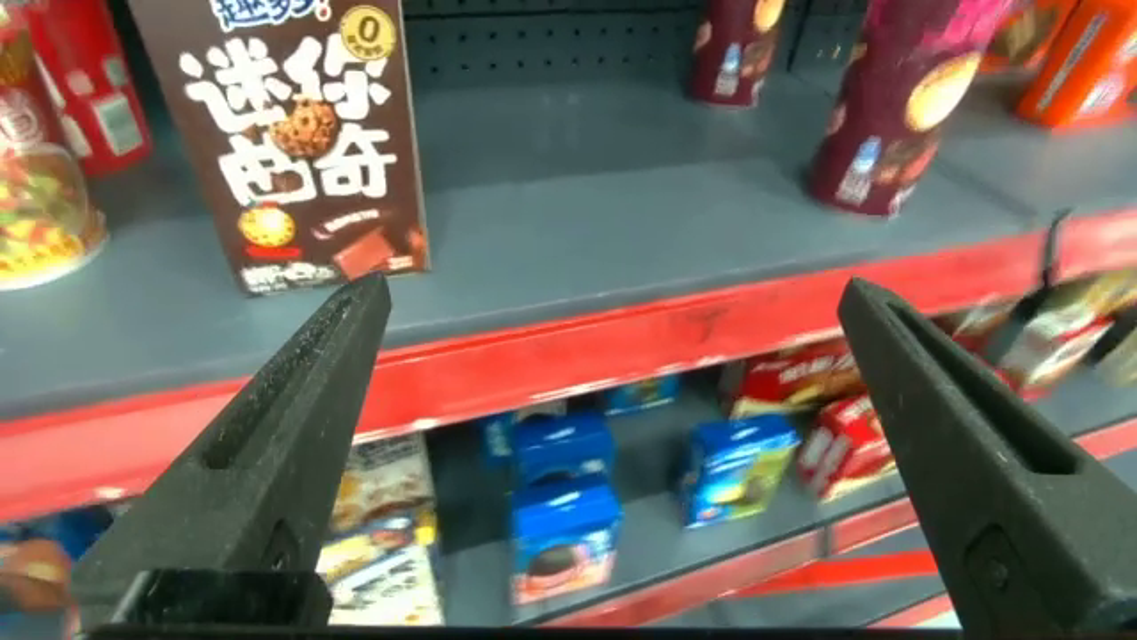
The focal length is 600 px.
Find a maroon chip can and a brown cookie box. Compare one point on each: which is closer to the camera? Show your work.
Maroon chip can: pixel (898, 123), depth ≈ 34.2 cm
Brown cookie box: pixel (304, 132), depth ≈ 24.1 cm
Compare the depths: 24.1 < 34.2
Closer: brown cookie box
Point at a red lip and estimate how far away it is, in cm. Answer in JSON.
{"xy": [587, 338], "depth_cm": 30.0}
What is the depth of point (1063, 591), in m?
0.070
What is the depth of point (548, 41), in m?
0.497
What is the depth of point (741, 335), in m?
0.335
